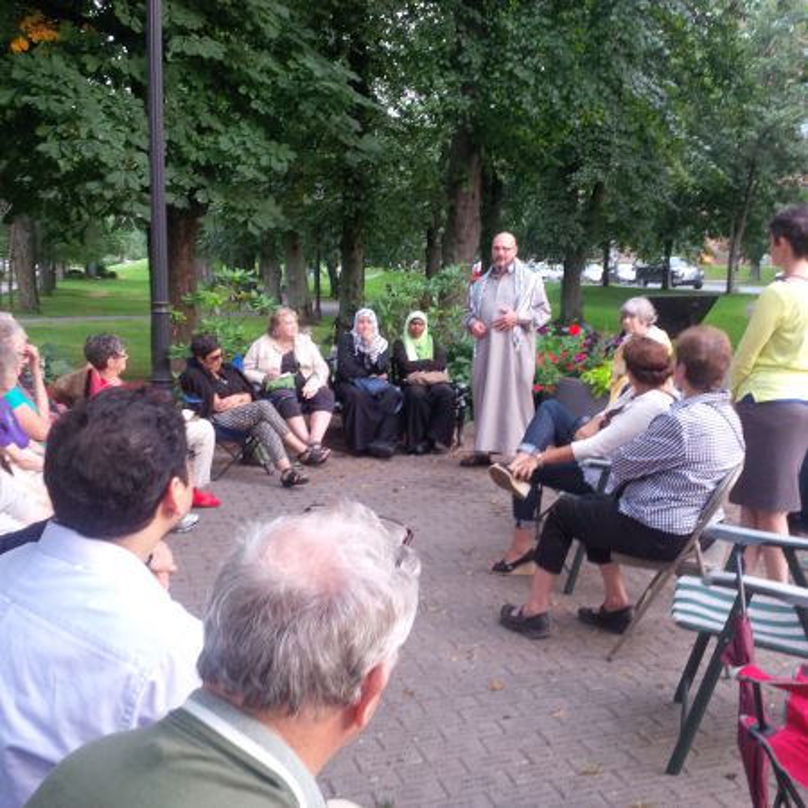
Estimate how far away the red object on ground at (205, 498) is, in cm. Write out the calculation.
Edge pixels: (191, 501), (220, 501)
Actual span ≈ 20.4 cm
Span in the image = 220 - 191 = 29 px
Focal length ≈ 960 px
Distance from the camera = focal length * actual span / span in the image = 960 * 20.4 / 29 = 675.3 cm
